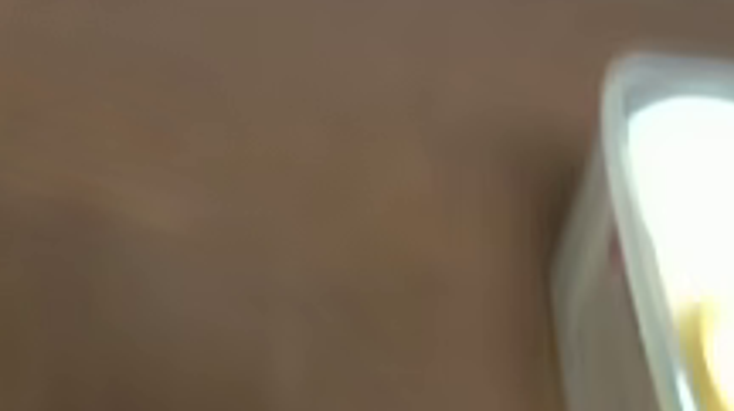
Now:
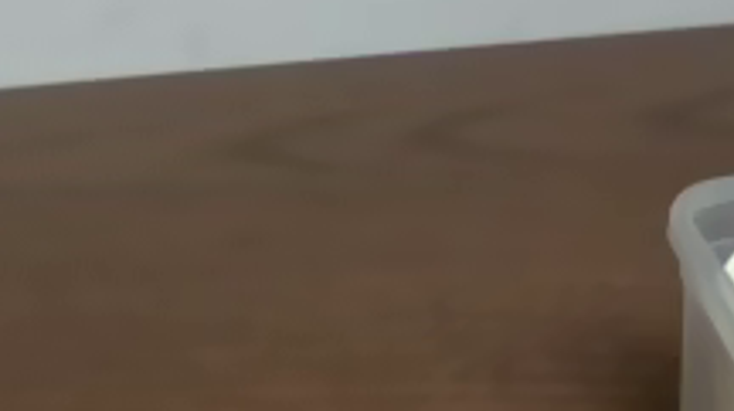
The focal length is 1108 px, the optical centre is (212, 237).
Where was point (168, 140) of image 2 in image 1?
out of view
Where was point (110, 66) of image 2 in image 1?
out of view
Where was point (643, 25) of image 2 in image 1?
out of view
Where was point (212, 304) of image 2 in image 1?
[237, 48]
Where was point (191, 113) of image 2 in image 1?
out of view
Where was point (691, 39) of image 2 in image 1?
out of view
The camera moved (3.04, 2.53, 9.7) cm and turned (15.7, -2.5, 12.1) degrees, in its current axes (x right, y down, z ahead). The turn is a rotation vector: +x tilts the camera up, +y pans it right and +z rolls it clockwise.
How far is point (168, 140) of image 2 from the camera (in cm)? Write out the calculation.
Match in image 1: out of view, so can't triangulate
Estimated depth ~ 54.5 cm
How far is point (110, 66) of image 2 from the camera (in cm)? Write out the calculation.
Match in image 1: out of view, so can't triangulate
Estimated depth ~ 60.9 cm
